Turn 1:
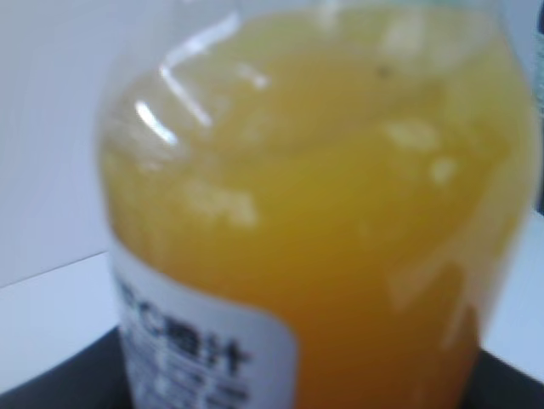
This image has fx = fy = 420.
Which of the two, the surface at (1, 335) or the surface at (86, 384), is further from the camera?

The surface at (1, 335)

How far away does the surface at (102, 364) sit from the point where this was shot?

About 7.4 centimetres

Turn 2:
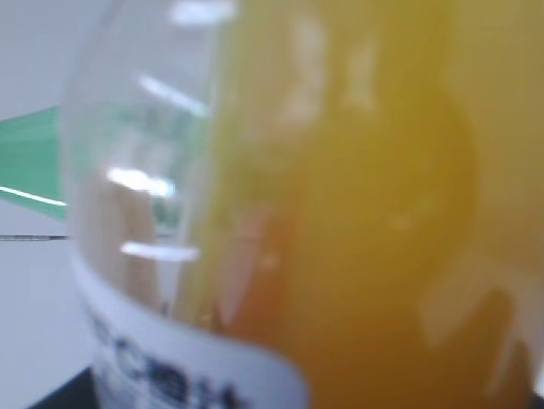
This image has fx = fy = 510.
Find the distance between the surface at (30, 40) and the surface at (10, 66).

About 2.3 centimetres

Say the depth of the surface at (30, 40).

About 35.2 centimetres

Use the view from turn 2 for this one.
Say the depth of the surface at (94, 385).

About 8.2 centimetres

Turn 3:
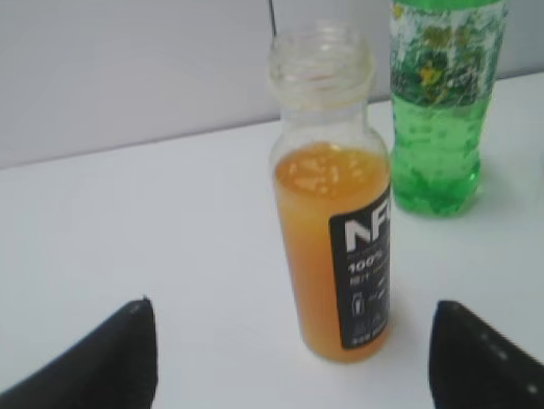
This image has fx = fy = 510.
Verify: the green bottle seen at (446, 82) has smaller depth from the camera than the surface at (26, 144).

Yes

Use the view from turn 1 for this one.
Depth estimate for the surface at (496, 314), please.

About 27.3 centimetres

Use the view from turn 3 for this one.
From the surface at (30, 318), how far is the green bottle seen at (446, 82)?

About 28.9 centimetres

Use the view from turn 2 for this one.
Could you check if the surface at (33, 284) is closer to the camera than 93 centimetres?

Yes

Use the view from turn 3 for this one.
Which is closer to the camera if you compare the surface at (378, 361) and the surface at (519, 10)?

The surface at (378, 361)

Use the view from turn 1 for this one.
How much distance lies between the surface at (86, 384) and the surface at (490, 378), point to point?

About 6.6 centimetres

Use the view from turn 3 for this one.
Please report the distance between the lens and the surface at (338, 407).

About 26.3 centimetres

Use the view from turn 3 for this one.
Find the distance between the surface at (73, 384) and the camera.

About 8.3 centimetres

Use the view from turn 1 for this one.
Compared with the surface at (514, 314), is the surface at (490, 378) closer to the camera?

Yes

